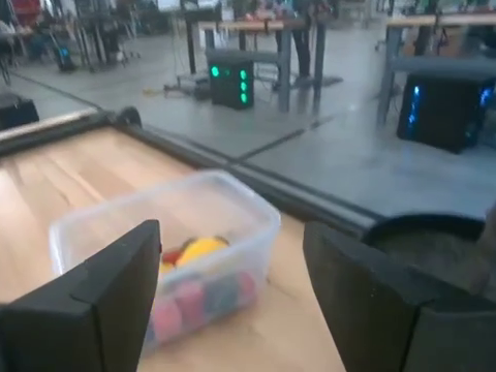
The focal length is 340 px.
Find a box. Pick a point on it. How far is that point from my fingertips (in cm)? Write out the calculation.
Where the fingertips would meet: pixel (237, 242), depth ≈ 10.9 cm
Box: pixel (203, 206), depth ≈ 37.1 cm
Ahead = object depth − fingertip depth = 37.1 − 10.9 = 26.2 cm
Right of the fingertips ≈ -1.2 cm
Down from the fingertips ≈ 0.4 cm
Total distance = √(ahead² + right² + down²) = √(26.2² + (-1.2)² + 0.4²) = 26.2 cm
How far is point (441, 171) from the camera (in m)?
2.13
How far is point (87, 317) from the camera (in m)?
0.06
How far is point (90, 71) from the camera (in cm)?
524.7
